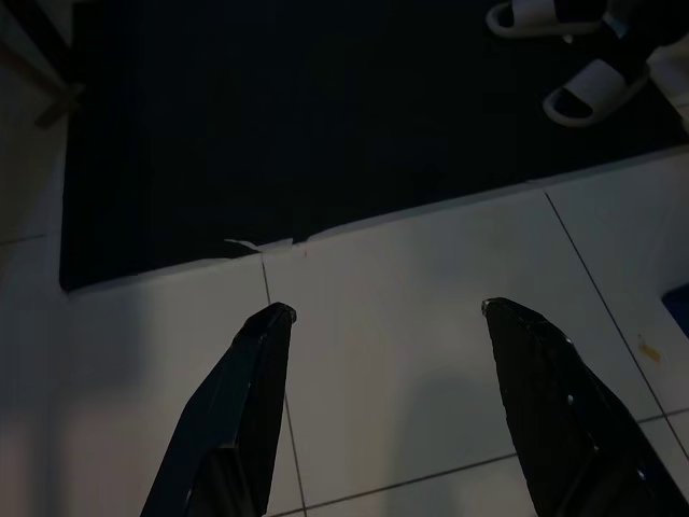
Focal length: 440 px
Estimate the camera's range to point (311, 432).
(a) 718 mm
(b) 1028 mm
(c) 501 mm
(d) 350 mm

(a)

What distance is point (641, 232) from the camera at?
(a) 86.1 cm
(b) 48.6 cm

(a)

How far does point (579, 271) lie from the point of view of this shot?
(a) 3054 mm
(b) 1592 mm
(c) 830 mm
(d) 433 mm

(c)

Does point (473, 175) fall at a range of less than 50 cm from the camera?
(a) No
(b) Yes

(a)

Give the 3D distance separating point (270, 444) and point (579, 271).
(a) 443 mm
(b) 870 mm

(b)

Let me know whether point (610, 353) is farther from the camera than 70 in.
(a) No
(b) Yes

(a)

